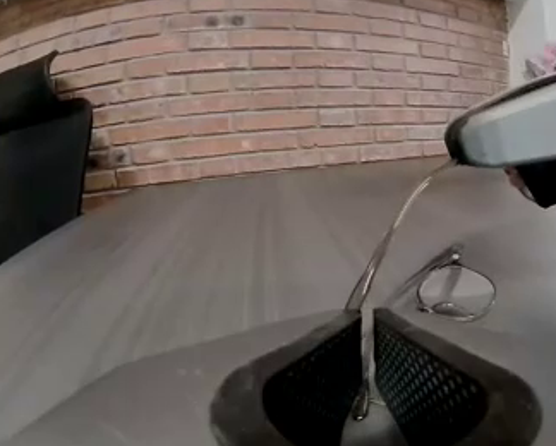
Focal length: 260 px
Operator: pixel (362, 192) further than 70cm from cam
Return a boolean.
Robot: false
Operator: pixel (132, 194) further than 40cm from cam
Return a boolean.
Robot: true
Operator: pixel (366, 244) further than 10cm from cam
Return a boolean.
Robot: true
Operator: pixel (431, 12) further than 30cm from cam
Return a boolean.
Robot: true
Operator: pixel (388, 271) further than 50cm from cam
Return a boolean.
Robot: false
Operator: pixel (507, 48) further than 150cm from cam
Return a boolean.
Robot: false
